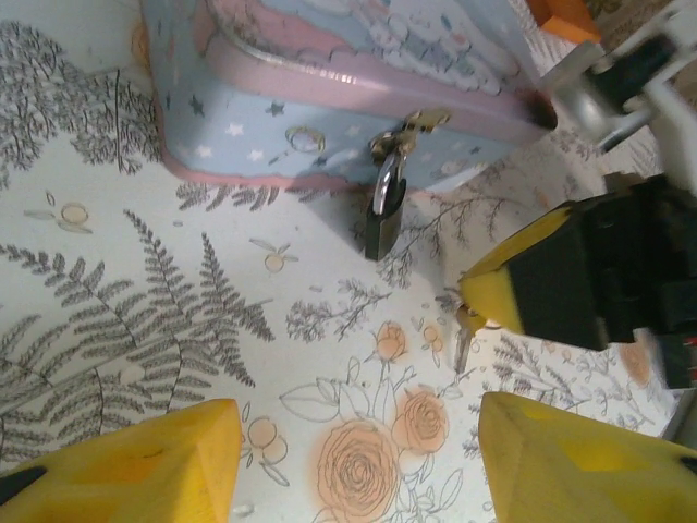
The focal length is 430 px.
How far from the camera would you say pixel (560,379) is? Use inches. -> Around 10.2 inches.
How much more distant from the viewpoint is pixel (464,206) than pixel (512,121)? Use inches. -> That's about 3.3 inches.
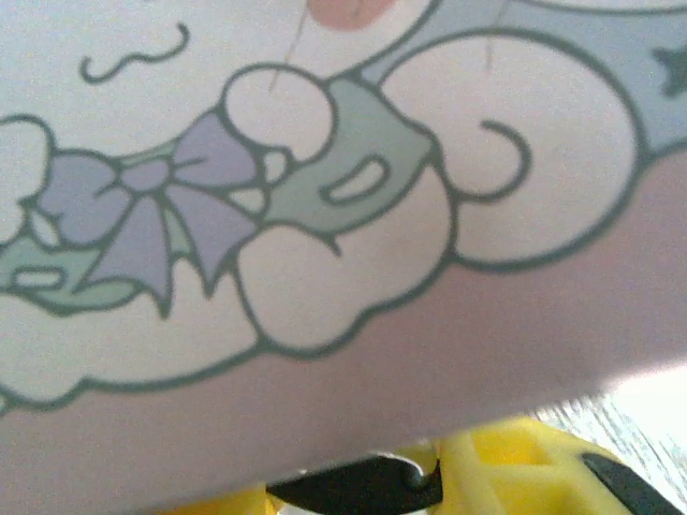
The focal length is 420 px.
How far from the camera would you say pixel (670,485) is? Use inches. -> Around 4.2 inches.
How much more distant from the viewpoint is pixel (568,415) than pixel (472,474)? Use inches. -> That's about 2.0 inches.
